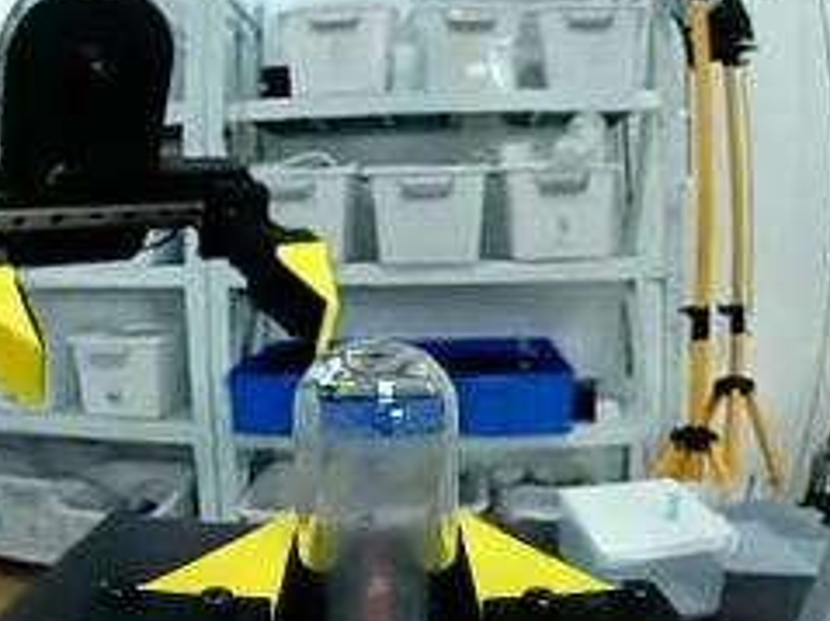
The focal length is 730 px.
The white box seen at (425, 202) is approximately 24.3 cm in width.
